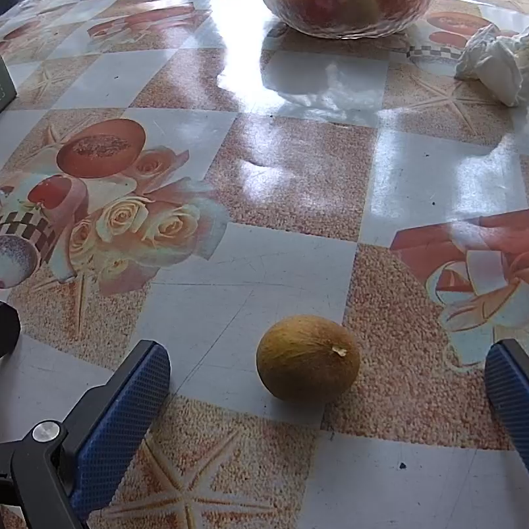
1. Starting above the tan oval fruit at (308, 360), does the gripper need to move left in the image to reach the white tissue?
No
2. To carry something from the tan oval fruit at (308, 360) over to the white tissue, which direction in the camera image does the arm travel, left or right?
Right
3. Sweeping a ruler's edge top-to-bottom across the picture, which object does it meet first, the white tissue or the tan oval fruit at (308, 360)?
The white tissue
